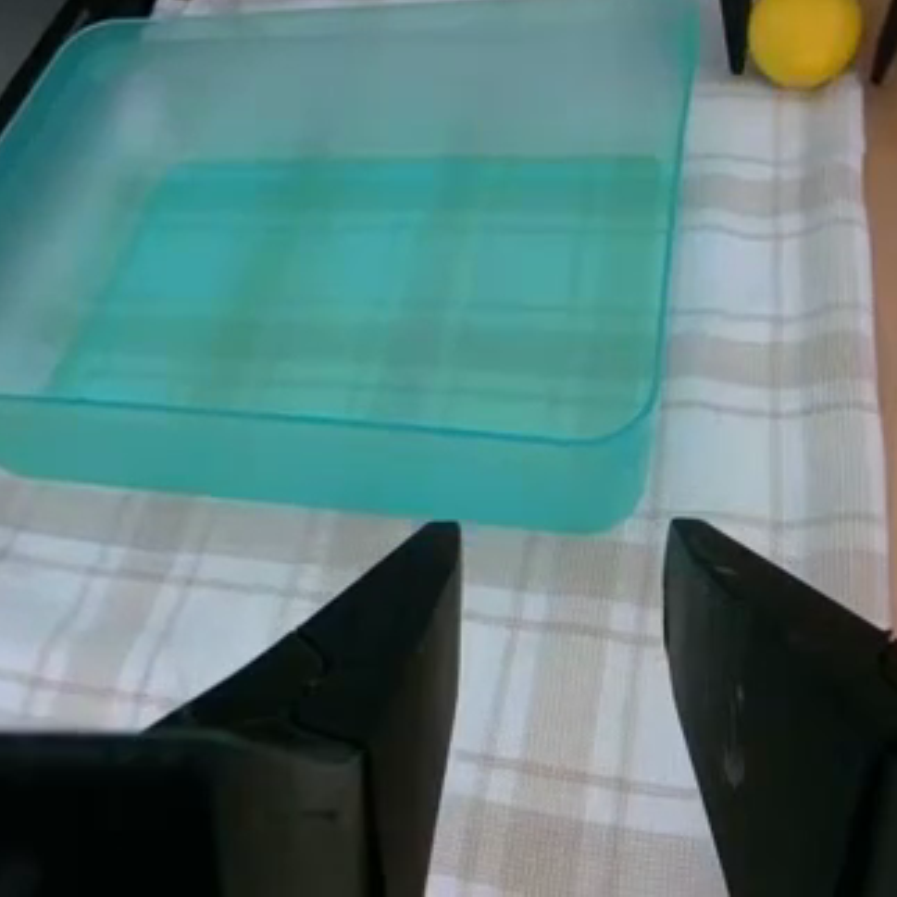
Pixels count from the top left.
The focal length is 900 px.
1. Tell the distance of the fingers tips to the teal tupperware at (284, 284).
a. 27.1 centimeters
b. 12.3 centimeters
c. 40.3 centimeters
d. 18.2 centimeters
a.
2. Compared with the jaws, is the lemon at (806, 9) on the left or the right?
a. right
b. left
a.
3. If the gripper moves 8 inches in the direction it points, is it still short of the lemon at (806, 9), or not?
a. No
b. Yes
b.
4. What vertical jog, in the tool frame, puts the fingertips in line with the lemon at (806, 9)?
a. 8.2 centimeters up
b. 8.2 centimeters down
a.
